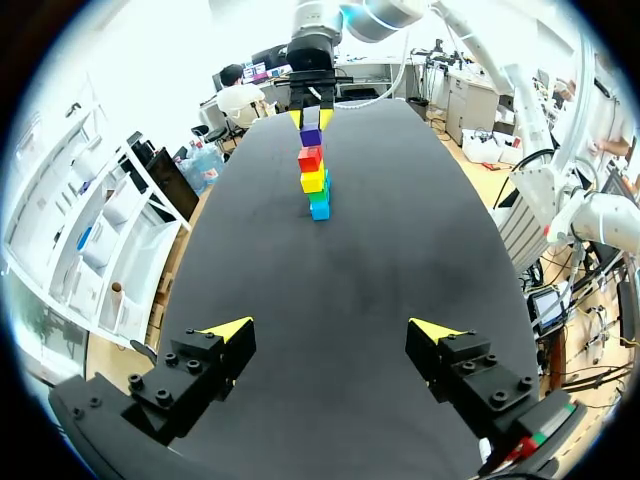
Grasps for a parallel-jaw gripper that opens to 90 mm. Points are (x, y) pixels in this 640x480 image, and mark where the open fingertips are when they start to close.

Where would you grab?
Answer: [[293, 174], [328, 170]]

